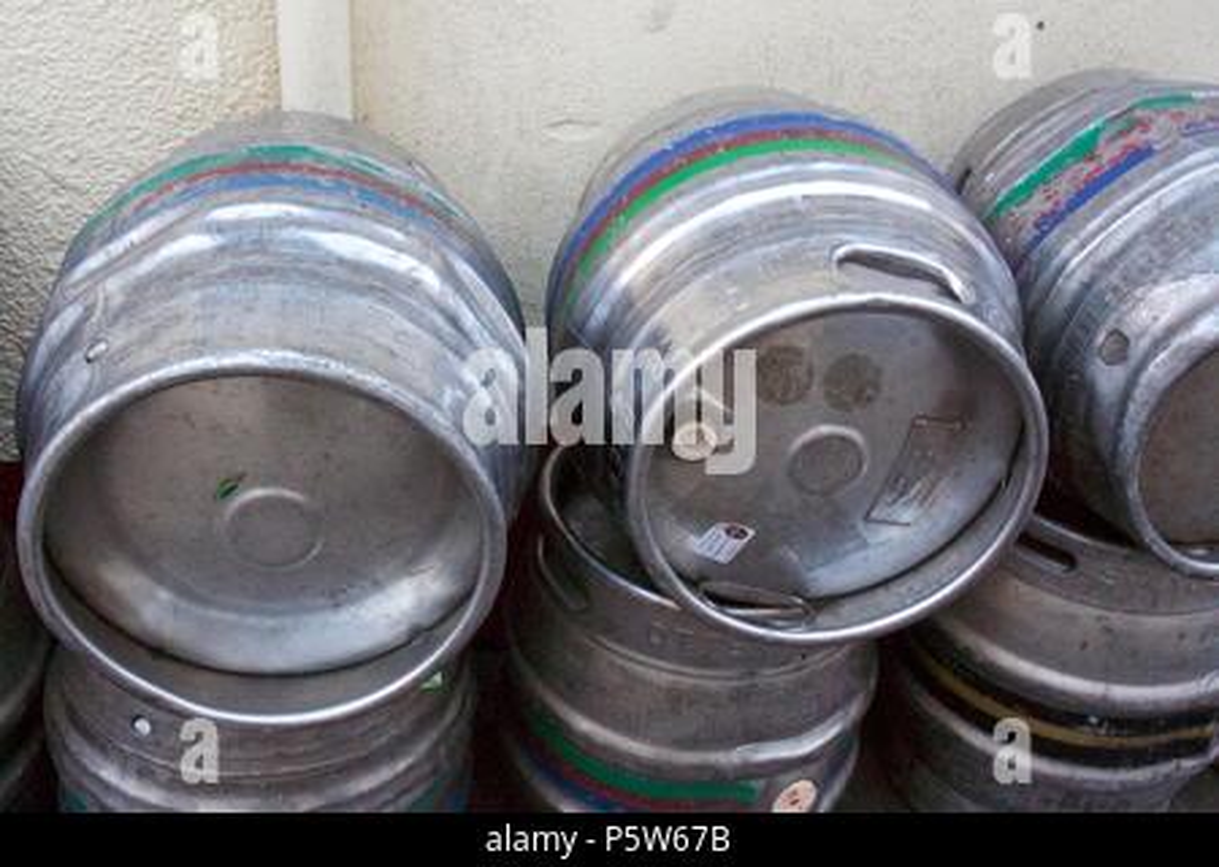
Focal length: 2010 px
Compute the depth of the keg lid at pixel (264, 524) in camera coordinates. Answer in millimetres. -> 1558 mm
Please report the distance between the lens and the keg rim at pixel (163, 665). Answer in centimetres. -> 157.7 cm
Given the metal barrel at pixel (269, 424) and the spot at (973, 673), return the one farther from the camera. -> the spot at (973, 673)
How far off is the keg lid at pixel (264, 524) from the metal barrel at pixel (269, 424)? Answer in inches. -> 3.3 in
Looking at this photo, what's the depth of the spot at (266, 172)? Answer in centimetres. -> 162.1 cm
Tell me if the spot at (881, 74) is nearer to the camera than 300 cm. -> yes
